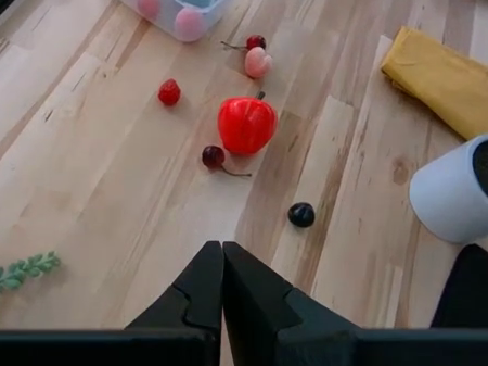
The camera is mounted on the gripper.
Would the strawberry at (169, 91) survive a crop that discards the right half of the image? Yes
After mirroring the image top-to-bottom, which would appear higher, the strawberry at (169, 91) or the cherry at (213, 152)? The cherry
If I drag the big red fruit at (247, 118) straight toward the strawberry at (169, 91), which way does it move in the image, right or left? Left
